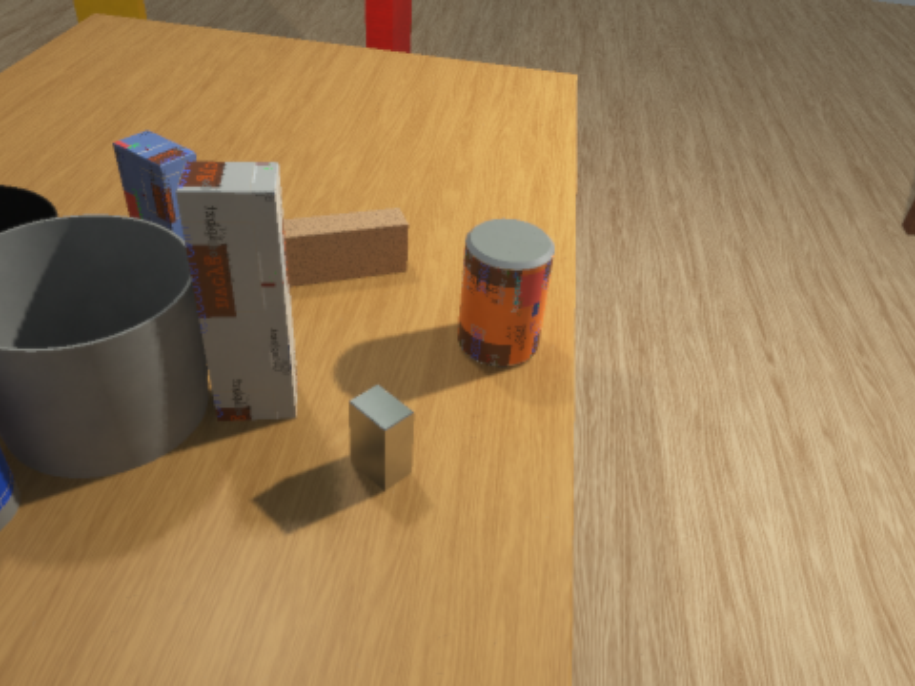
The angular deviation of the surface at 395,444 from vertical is 0°.
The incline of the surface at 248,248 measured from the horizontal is 90°.
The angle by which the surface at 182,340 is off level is 88°.
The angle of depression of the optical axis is 40°.
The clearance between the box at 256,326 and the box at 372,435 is 0.064m.
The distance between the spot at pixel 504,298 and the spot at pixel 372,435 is 0.164m.
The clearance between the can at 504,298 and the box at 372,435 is 0.126m.
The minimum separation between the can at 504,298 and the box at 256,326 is 0.144m.
